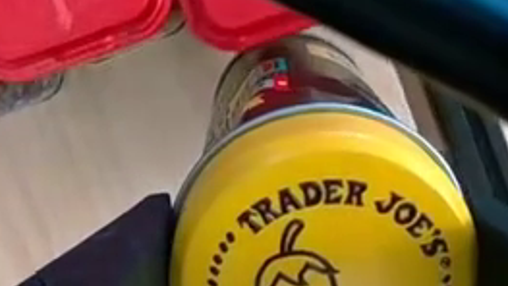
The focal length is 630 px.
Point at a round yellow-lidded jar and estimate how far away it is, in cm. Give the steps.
Pixel: (319, 271)
Endpoints: (179, 208), (473, 238)
Size in pixels = √((473 - 179)² + (238 - 208)²) = 296 px
Physical size ≈ 4.4 cm
Depth = focal length × physical size / size in pixels = 630 × 4.4 / 296 = 9.4 cm
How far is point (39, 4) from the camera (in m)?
0.136
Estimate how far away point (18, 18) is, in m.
0.137
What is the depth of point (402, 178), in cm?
9.0
